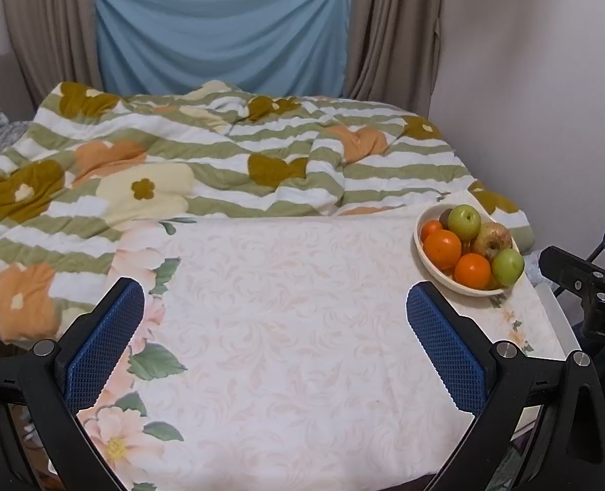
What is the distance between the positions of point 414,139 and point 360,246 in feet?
2.696

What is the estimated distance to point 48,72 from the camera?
0.970 meters

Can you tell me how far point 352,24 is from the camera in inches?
47.19

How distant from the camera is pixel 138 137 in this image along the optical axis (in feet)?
2.750

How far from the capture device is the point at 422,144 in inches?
42.34

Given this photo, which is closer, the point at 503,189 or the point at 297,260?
the point at 297,260

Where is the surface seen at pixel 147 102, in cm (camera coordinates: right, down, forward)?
(-67.8, -61.1, 114.7)

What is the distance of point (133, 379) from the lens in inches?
11.71

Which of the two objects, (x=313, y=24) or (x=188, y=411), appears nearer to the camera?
(x=188, y=411)

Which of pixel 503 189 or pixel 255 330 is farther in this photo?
pixel 503 189

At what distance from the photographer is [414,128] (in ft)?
3.790

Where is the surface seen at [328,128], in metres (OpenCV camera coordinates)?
(0.094, -0.403, 1.035)

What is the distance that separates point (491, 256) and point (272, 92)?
4.744 feet

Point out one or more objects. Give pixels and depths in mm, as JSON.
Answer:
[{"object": "cloth-covered table", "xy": [279, 364], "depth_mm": 340}]

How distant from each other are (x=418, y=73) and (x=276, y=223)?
134.9 cm

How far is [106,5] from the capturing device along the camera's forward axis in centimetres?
95.7

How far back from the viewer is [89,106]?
831 millimetres

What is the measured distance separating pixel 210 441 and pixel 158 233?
0.318 meters
